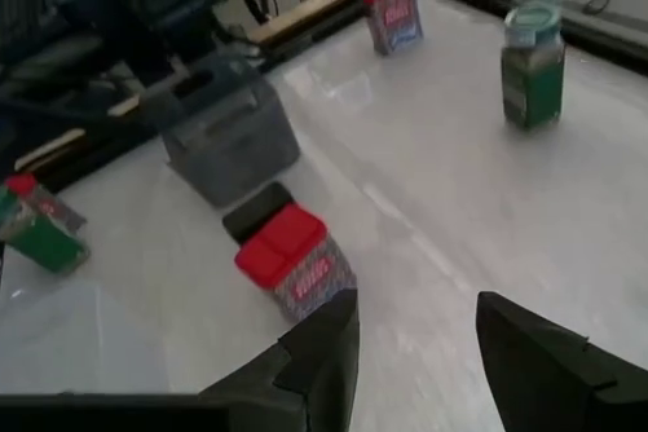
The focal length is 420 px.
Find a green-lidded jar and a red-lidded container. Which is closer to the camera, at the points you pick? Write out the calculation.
Green-lidded jar: pixel (25, 228), depth ≈ 44.0 cm
Red-lidded container: pixel (291, 260), depth ≈ 30.1 cm
Compare the depths: 30.1 < 44.0
Closer: red-lidded container
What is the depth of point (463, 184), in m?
0.415
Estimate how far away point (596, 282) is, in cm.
31.3
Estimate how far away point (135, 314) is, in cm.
42.3
